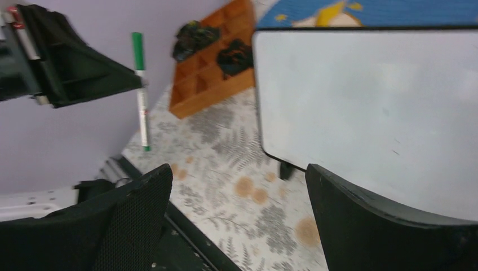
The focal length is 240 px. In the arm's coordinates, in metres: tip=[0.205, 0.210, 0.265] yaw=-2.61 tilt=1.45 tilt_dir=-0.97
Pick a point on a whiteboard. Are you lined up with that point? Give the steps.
Whiteboard: at (372, 101)
Spot straight below the gripper: (338, 236)
Offset right in the picture ≈ 0.088 m
Offset up in the picture ≈ 0.108 m
Picture right, in the arm's axes = (cos(yaw), sin(yaw)) = (cos(-2.61), sin(-2.61)) = (-0.862, -0.507)
Picture up, in the arm's axes = (-sin(yaw), cos(yaw)) = (0.507, -0.862)
Move = offset right × picture right + offset up × picture up = 0.088 × (-0.862, -0.507) + 0.108 × (0.507, -0.862) = (-0.021, -0.138) m
New position = tip + move = (0.205, 0.210) + (-0.021, -0.138) = (0.184, 0.072) m
Distance to move = √((-0.021)² + (-0.138)²) = 0.140 m
Lined up (within 0.02 m)? 0.140 ≥ 0.02, so no
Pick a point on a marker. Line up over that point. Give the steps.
Marker: at (141, 107)
Spot straight below the gripper: (338, 236)
Offset right in the picture ≈ -0.149 m
Offset up in the picture ≈ 0.123 m
Picture right, in the arm's axes = (cos(yaw), sin(yaw)) = (cos(-2.61), sin(-2.61)) = (-0.862, -0.507)
Picture up, in the arm's axes = (-sin(yaw), cos(yaw)) = (0.507, -0.862)
Move = offset right × picture right + offset up × picture up = -0.149 × (-0.862, -0.507) + 0.123 × (0.507, -0.862) = (0.191, -0.030) m
New position = tip + move = (0.205, 0.210) + (0.191, -0.030) = (0.396, 0.180) m
Distance to move = √(0.191² + (-0.030)²) = 0.193 m
Lined up already (within 0.02 m)? 0.193 ≥ 0.02, so no
